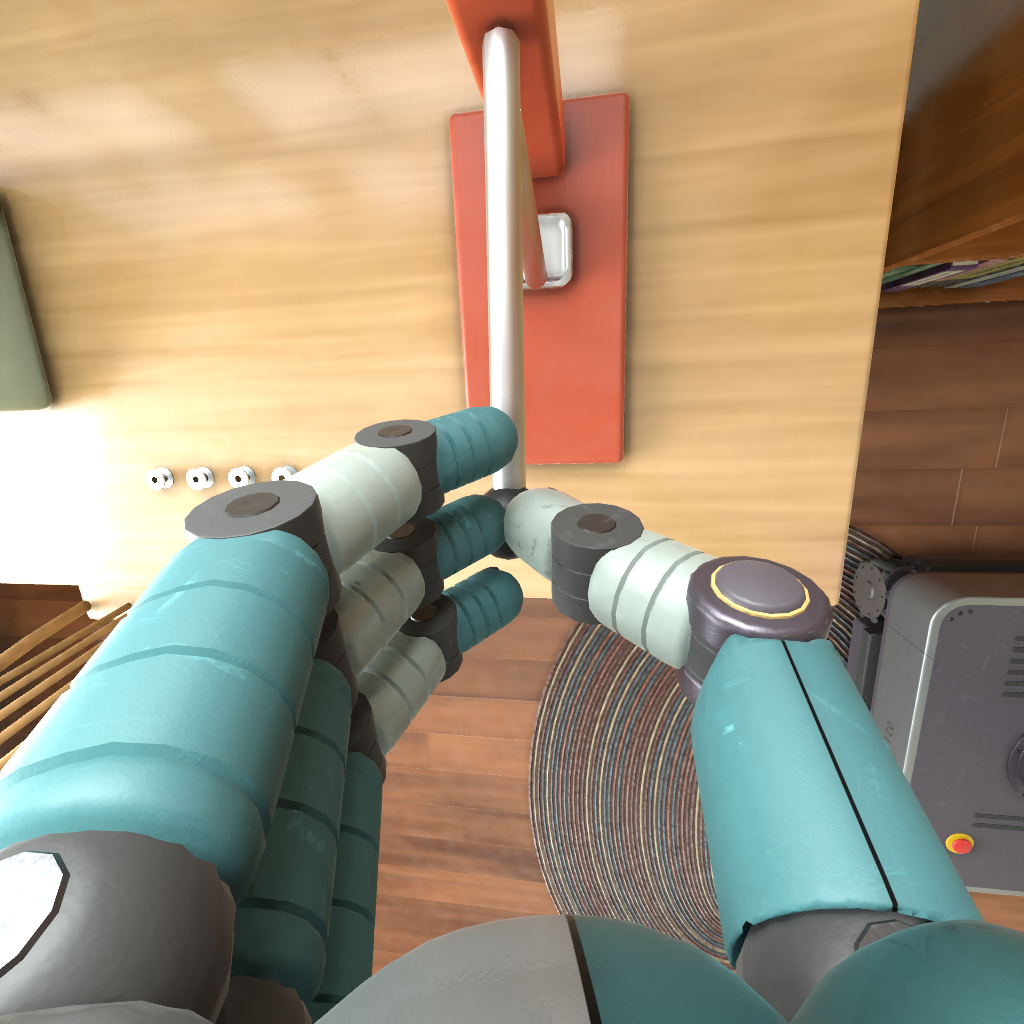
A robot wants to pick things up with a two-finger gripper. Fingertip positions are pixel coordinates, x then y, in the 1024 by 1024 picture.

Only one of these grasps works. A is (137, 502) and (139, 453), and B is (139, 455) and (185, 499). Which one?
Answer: B

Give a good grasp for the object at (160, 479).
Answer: [[155, 457], [170, 497]]

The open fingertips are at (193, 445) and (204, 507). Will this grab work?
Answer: Yes

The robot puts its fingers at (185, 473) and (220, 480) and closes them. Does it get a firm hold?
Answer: Yes

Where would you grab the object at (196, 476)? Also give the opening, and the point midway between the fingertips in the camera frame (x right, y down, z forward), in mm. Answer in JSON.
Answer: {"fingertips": [[199, 457], [206, 496]], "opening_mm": 40, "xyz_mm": [-302, -34, 479]}

